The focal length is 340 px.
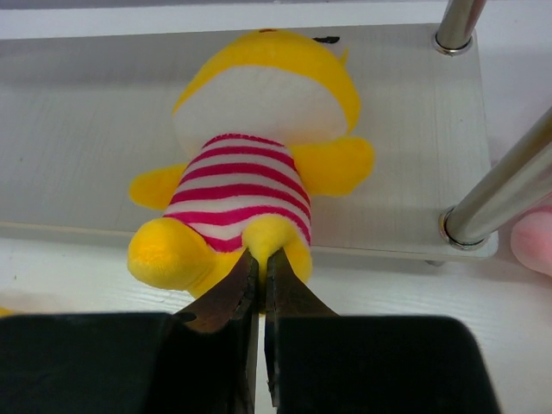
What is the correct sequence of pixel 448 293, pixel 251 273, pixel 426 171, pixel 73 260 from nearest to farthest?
pixel 251 273
pixel 426 171
pixel 448 293
pixel 73 260

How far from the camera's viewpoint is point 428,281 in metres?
0.27

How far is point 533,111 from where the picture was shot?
12.11 inches

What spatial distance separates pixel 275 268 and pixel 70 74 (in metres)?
0.32

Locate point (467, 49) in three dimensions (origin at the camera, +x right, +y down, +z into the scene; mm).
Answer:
(149, -126, 265)

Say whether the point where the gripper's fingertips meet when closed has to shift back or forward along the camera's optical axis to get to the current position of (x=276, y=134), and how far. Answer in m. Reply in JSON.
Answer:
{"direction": "forward", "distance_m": 0.044}

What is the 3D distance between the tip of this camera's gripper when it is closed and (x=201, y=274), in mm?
31

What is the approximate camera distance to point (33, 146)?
297 mm

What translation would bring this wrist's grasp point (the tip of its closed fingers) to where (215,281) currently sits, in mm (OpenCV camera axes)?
(-23, 13, 5)

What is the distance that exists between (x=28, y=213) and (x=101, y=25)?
29.4 cm

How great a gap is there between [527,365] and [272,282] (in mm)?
246

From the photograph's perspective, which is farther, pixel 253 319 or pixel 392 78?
pixel 392 78

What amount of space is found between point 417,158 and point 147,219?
0.20 metres

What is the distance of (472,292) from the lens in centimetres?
26.3

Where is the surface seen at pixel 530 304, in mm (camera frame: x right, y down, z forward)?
(190, 71, 254)

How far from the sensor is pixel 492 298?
0.849 feet

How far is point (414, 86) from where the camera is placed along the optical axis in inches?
10.29

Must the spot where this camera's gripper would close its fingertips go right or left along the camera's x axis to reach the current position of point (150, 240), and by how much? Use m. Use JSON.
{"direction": "left", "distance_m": 0.050}

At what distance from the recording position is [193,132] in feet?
0.68

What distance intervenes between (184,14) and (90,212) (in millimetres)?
294

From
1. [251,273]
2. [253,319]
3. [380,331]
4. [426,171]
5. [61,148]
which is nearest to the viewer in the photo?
[380,331]

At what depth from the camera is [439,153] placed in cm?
23.8

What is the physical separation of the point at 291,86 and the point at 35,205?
0.23 metres

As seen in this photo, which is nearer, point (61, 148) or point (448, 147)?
point (448, 147)

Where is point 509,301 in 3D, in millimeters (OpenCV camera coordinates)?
(176, 70, 257)

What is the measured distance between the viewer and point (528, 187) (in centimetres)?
13.9

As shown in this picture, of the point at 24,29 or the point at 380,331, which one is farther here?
the point at 24,29
